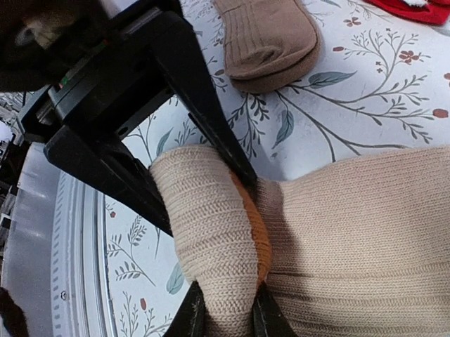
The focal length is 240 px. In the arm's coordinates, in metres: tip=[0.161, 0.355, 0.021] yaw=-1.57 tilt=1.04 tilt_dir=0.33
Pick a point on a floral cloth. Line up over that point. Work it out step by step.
Floral cloth: at (374, 96)
Spot straight below the gripper: (247, 288)
Error right in the image ≈ 0.086 m
Error up in the image ≈ 0.089 m
Image right, in the arm's axes = (cos(yaw), sin(yaw)) = (cos(-1.57), sin(-1.57)) = (0.001, -1.000)
Image up, in the arm's axes = (-sin(yaw), cos(yaw)) = (1.000, 0.001)
Move = error right × image right + error up × image up = 0.086 × (0.001, -1.000) + 0.089 × (1.000, 0.001) = (0.089, -0.086) m
New position = tip + move = (0.161, 0.355) + (0.089, -0.086) = (0.250, 0.269) m
Length of the move = √(0.089² + (-0.086)²) = 0.124 m
Lined up already (within 0.02 m)? 0.124 ≥ 0.02, so no
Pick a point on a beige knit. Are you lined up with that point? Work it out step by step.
Beige knit: at (358, 228)
Spot straight below the gripper: (247, 288)
Error right in the image ≈ 0.056 m
Error up in the image ≈ 0.018 m
Image right, in the arm's axes = (cos(yaw), sin(yaw)) = (cos(-1.57), sin(-1.57)) = (0.001, -1.000)
Image up, in the arm's axes = (-sin(yaw), cos(yaw)) = (1.000, 0.001)
Move = error right × image right + error up × image up = 0.056 × (0.001, -1.000) + 0.018 × (1.000, 0.001) = (0.018, -0.056) m
New position = tip + move = (0.161, 0.355) + (0.018, -0.056) = (0.179, 0.299) m
Length of the move = √(0.018² + (-0.056)²) = 0.059 m
Lined up (within 0.02 m)? 0.059 ≥ 0.02, so no
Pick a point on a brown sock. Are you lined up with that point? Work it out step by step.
Brown sock: at (272, 38)
Spot straight below the gripper: (247, 288)
Error right in the image ≈ 0.038 m
Error up in the image ≈ 0.168 m
Image right, in the arm's axes = (cos(yaw), sin(yaw)) = (cos(-1.57), sin(-1.57)) = (0.001, -1.000)
Image up, in the arm's axes = (-sin(yaw), cos(yaw)) = (1.000, 0.001)
Move = error right × image right + error up × image up = 0.038 × (0.001, -1.000) + 0.168 × (1.000, 0.001) = (0.168, -0.038) m
New position = tip + move = (0.161, 0.355) + (0.168, -0.038) = (0.329, 0.317) m
Length of the move = √(0.168² + (-0.038)²) = 0.172 m
Lined up (within 0.02 m)? 0.172 ≥ 0.02, so no
